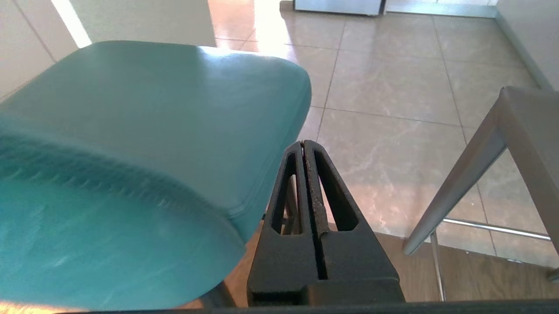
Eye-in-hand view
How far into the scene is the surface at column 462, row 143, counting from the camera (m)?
About 1.153 m
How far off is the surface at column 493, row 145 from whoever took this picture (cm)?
About 46.8 cm
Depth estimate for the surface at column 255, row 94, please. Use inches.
About 14.5 in
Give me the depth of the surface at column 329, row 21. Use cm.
About 201.6 cm
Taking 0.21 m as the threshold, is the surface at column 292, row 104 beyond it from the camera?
Yep
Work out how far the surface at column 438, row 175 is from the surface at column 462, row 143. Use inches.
About 9.1 in
